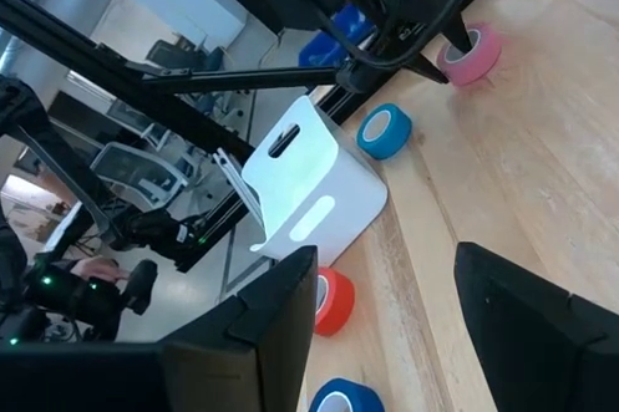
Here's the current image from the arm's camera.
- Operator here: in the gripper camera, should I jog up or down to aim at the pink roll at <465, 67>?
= up
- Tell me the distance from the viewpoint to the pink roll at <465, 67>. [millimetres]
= 396
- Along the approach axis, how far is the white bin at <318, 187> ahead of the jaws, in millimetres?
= 250
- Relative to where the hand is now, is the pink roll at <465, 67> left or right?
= right
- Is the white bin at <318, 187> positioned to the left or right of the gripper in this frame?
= left
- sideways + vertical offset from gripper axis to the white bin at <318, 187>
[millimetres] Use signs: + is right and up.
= (-37, -71)
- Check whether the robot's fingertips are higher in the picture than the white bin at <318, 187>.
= no
